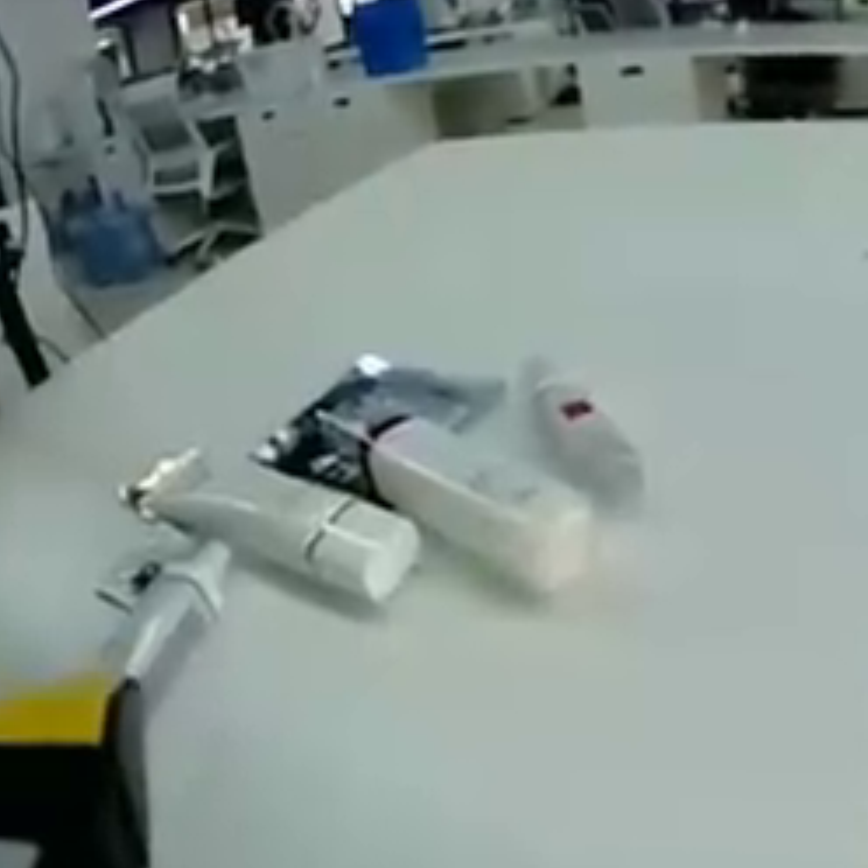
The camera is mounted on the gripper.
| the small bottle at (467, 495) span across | 4.4 centimetres. |
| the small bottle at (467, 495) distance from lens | 31.7 centimetres. |
